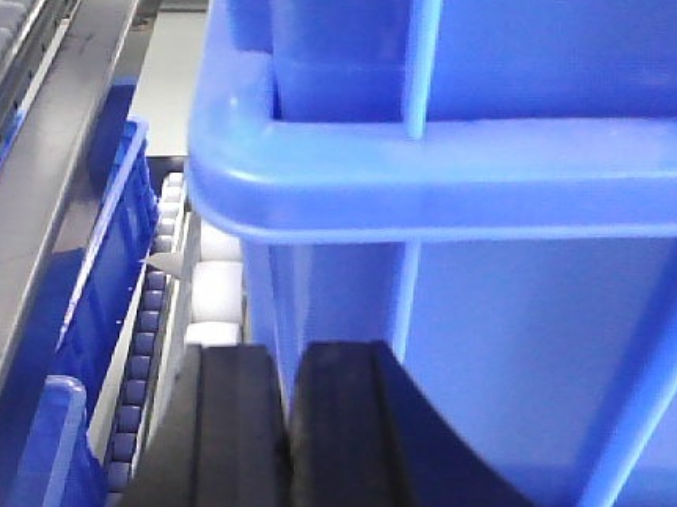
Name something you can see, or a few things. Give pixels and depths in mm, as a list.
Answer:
- blue crate (542, 69): 152 mm

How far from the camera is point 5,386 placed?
30.6 cm

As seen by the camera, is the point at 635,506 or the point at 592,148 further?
the point at 635,506

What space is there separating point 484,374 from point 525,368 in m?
0.01

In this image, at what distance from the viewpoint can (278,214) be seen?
0.15m

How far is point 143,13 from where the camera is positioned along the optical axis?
0.52 metres

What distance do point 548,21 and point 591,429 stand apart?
132 mm

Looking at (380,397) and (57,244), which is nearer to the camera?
(380,397)

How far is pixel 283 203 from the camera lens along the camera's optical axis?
0.484 feet

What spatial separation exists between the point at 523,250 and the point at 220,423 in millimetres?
109

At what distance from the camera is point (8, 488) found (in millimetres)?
309

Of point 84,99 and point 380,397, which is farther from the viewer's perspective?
point 84,99

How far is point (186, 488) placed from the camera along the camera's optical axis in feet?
0.28

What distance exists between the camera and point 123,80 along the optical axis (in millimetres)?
467

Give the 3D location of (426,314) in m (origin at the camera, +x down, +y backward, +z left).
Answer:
(0.015, -0.196, -0.022)

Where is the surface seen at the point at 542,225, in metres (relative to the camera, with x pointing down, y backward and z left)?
(-0.006, -0.150, -0.039)

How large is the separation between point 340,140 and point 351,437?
0.07 metres

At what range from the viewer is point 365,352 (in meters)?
0.11
